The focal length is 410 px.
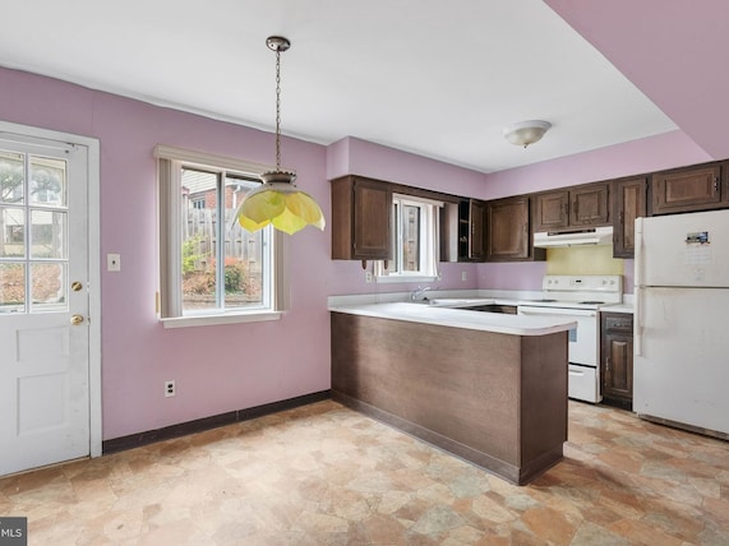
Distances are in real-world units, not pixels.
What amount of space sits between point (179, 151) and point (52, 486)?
2258mm

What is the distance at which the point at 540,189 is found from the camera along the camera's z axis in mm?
4630

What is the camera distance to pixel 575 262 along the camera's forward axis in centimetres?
465

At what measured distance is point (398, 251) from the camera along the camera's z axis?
4.68 metres

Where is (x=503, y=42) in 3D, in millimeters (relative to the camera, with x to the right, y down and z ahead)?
(732, -1217, 2207)

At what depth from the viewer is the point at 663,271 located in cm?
336

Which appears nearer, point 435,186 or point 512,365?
point 512,365

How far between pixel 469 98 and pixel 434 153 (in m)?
1.40

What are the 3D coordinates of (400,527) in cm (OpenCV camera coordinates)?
(17, 123, 200)

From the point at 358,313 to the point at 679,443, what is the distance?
255cm

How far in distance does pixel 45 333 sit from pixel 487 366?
2.79 metres

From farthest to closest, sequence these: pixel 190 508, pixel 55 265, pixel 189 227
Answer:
pixel 189 227 > pixel 55 265 > pixel 190 508

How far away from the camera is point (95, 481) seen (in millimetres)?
2356

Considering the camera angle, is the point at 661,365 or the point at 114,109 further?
the point at 661,365

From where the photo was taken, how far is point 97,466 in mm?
2537

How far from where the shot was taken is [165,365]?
117 inches

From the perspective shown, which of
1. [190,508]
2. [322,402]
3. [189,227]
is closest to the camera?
[190,508]

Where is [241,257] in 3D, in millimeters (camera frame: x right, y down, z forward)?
(-1055, -137, 3493)

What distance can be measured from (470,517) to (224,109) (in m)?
3.09

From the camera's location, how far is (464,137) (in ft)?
12.4

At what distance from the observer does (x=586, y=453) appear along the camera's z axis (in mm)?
2860

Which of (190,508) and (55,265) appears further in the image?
(55,265)

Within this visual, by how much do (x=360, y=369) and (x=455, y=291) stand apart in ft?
6.81
